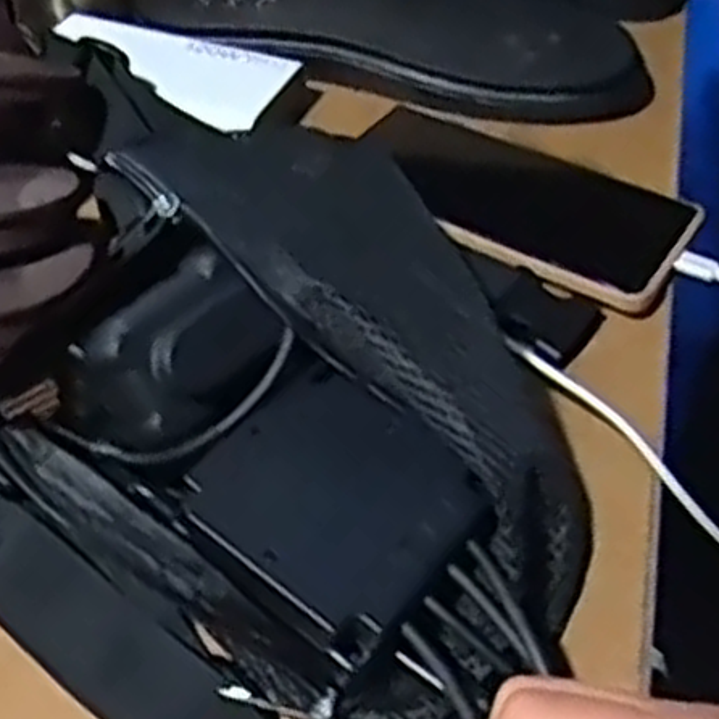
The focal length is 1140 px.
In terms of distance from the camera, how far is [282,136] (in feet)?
1.637

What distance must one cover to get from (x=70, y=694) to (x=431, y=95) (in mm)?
354

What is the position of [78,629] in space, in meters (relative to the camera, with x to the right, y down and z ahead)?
(-0.091, 0.085, 0.380)

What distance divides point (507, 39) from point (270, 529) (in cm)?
35.7

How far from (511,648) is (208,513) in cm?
9.8

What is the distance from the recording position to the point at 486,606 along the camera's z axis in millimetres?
361

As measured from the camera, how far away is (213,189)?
0.425 meters

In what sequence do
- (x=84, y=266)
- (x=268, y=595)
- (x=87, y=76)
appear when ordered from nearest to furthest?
(x=268, y=595) < (x=84, y=266) < (x=87, y=76)

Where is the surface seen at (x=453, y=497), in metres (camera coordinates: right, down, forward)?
(0.029, 0.042, 0.370)

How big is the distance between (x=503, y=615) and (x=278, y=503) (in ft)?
0.246

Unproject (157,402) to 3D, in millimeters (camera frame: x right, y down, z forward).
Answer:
(-68, 13, 384)

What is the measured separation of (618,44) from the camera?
601 mm

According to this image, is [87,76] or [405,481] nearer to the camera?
[405,481]

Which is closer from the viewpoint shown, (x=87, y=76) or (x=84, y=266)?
(x=84, y=266)

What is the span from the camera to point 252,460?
0.372 meters

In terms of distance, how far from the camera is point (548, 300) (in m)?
0.485

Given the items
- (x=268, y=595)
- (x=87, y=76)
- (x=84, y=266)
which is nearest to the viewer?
(x=268, y=595)

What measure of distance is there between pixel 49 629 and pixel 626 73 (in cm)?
39.9

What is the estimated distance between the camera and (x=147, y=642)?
1.226 feet

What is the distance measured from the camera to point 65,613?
15.09 inches

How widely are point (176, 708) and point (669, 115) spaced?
15.76 inches

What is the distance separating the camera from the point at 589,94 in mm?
587
